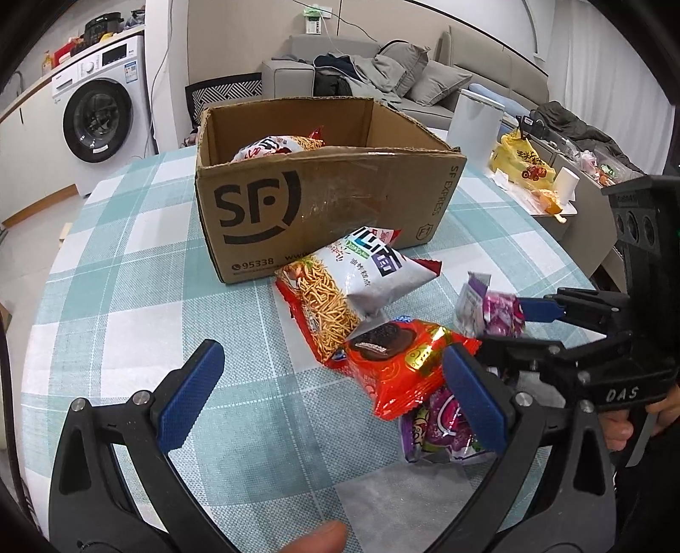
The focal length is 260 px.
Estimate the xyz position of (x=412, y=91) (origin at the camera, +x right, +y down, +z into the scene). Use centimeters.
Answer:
(57.7, -126.2, 151.2)

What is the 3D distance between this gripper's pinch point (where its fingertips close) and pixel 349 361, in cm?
3.2

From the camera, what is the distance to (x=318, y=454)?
0.138 meters

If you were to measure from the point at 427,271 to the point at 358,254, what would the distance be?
5.5 cm

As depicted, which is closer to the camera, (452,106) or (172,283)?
(172,283)

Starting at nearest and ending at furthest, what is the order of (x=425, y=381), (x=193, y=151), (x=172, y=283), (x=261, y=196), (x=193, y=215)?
(x=425, y=381)
(x=261, y=196)
(x=172, y=283)
(x=193, y=215)
(x=193, y=151)

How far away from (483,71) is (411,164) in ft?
9.487

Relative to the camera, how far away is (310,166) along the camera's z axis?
0.162 m

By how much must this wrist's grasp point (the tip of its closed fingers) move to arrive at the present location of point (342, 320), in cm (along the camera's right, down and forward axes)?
(0.6, 0.0, 3.5)

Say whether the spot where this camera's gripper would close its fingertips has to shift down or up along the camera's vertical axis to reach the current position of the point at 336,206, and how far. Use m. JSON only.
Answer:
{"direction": "up", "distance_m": 0.081}

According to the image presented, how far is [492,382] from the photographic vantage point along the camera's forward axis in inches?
2.79

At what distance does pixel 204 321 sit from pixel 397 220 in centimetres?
19.1

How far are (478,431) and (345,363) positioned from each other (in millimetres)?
115

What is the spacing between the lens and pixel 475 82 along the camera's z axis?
181.2cm

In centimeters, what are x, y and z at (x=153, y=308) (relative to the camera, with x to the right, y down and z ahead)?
(-16.3, 3.8, 19.6)

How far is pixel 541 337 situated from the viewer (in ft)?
0.681

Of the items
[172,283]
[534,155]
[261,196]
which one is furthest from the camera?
[534,155]

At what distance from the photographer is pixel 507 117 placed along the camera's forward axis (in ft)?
3.786

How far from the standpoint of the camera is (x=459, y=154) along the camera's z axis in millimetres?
200

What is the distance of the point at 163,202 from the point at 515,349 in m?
0.414

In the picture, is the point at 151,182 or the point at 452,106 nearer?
the point at 151,182

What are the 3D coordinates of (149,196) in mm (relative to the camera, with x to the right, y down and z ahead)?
(-275, -105, 313)

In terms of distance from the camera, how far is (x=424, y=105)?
1499 millimetres

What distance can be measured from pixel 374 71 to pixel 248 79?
1008mm

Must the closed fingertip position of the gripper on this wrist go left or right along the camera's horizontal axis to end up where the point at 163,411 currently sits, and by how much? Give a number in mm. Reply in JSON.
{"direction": "left", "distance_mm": 50}

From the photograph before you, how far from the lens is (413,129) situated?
25.0 cm

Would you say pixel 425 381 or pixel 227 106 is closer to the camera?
pixel 425 381
